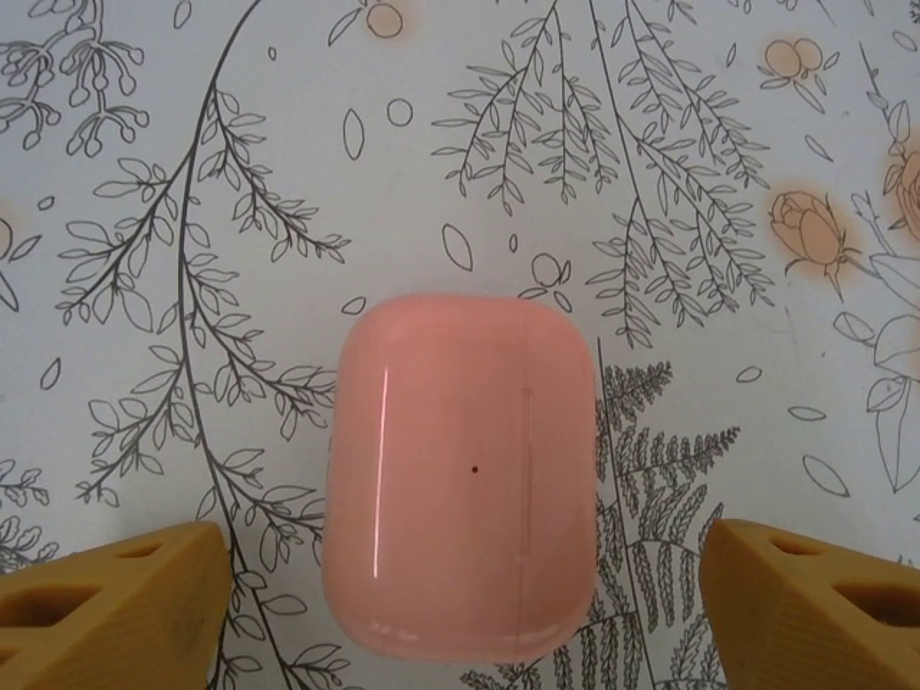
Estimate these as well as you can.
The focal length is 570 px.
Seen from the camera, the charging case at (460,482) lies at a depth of 87 mm.
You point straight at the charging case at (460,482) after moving 1 mm to the left and 14 mm up.
